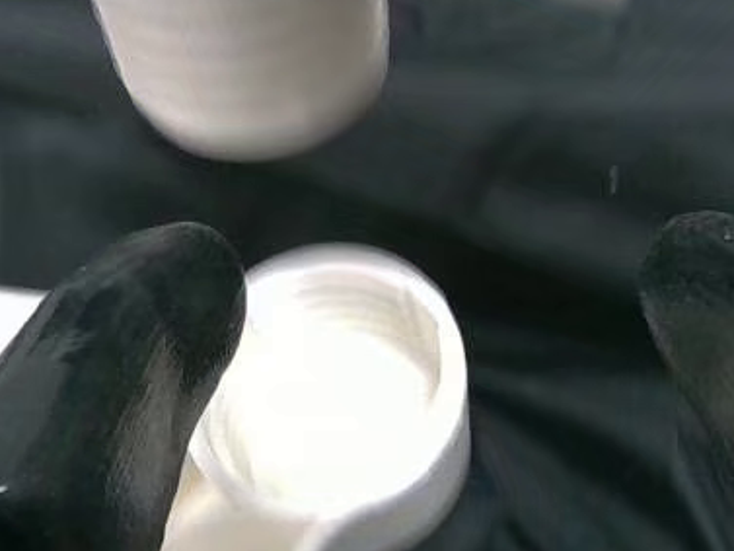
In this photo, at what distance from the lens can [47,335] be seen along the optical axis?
0.07 meters

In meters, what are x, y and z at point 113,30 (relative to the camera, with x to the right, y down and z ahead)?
(-0.045, -0.043, 0.137)

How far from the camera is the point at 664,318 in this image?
9.6 cm

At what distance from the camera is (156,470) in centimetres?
7.3

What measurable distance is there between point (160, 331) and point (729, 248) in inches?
2.27

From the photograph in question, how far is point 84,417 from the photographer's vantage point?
0.208 feet

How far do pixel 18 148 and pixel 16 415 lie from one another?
183 millimetres

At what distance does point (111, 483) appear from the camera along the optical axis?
64 millimetres

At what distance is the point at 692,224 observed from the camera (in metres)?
0.09

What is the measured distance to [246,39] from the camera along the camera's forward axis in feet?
0.42

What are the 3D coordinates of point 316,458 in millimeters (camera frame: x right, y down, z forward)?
(-10, 36, 161)

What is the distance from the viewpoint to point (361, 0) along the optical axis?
0.433 ft

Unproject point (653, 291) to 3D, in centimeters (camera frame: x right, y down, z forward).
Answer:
(3.6, 0.2, 9.9)

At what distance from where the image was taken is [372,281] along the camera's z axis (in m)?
0.17
